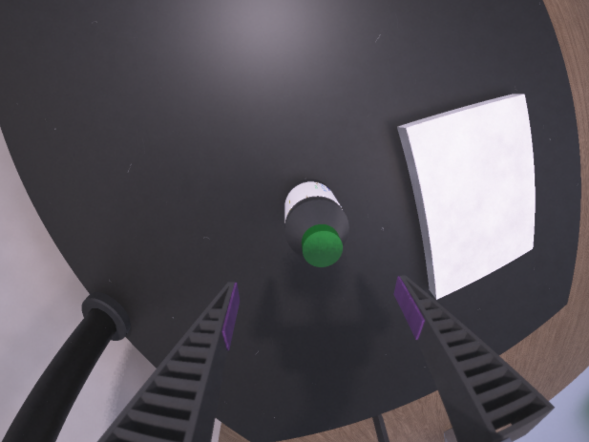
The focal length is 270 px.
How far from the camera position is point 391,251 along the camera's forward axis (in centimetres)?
33.4

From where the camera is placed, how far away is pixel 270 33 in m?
0.239

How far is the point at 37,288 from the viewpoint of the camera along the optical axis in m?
0.341

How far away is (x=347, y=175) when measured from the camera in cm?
29.7

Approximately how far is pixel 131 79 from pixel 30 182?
0.243 metres

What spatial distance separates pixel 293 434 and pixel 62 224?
2.079 feet

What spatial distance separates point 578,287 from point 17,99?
2920 millimetres

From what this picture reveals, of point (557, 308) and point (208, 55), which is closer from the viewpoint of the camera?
point (208, 55)

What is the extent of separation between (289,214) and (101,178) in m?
0.251

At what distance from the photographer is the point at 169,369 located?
0.092 meters

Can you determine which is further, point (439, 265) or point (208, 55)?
point (439, 265)

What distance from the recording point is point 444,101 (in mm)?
267

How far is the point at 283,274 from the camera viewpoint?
13.38 inches

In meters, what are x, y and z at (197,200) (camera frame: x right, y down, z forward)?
(-0.112, -0.023, 0.302)

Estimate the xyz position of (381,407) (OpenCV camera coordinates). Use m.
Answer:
(0.187, 0.398, 0.474)

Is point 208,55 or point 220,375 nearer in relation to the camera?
point 220,375

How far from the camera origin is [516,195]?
284mm
